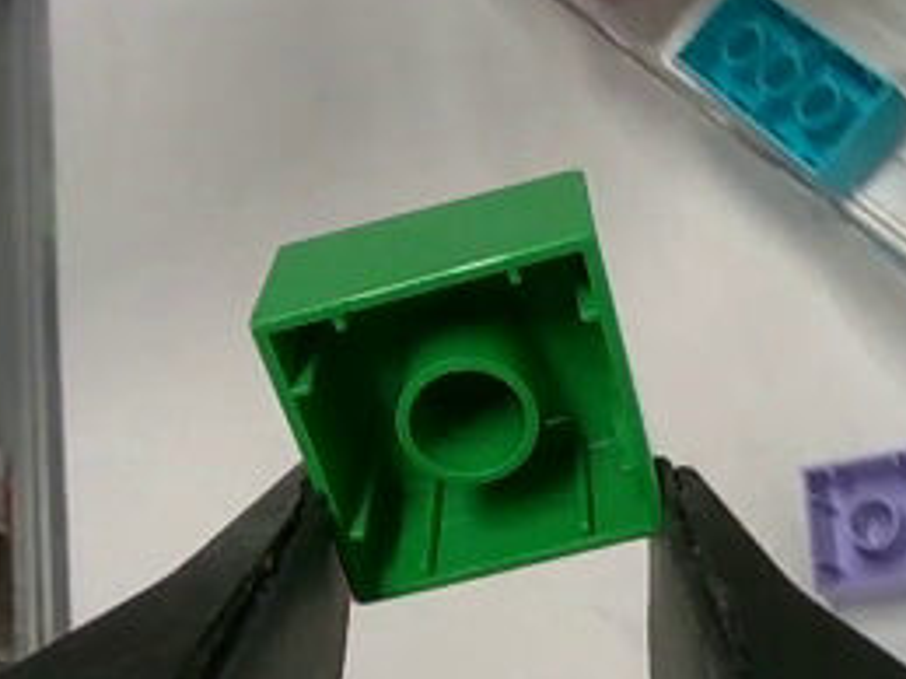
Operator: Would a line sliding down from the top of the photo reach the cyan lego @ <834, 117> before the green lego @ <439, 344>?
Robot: Yes
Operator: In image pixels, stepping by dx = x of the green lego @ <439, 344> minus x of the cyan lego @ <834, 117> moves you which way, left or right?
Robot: Left
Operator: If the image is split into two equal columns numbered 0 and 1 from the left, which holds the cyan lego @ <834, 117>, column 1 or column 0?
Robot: Column 1
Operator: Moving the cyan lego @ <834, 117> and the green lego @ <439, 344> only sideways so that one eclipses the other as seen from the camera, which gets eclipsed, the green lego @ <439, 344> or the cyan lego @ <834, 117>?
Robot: The cyan lego
